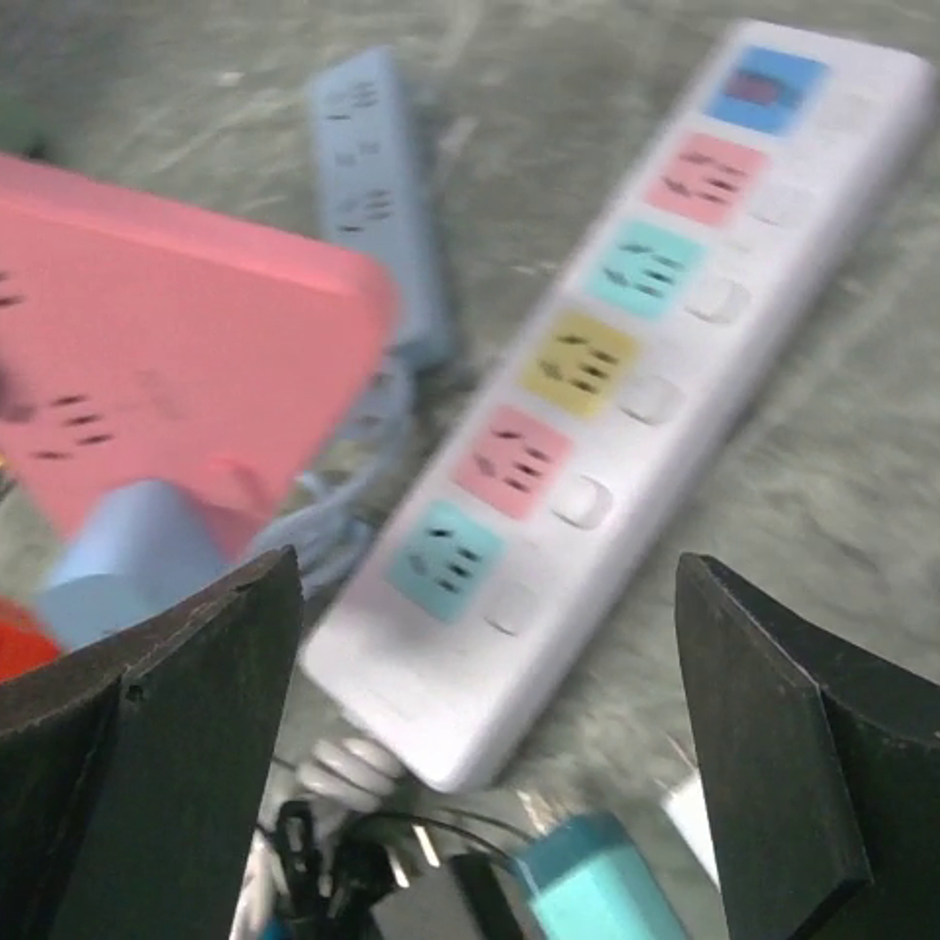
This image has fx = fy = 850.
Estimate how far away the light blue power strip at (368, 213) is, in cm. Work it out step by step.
True size ≈ 5.0 cm
Endpoints: (319, 223), (427, 203)
Size in pixels = √((427 - 319)² + (223 - 203)²) = 110 px
Distance = focal length · true size / size in pixels = 850 · 5.0 / 110 = 38.6 cm
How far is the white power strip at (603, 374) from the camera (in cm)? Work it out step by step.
True size ≈ 8.3 cm
Endpoints: (527, 323), (715, 450)
Size in pixels = √((715 - 527)² + (450 - 323)²) = 227 px
Distance = focal length · true size / size in pixels = 850 · 8.3 / 227 = 31.1 cm
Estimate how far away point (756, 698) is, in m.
0.097
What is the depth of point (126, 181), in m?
0.497
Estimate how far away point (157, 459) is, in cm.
23.1
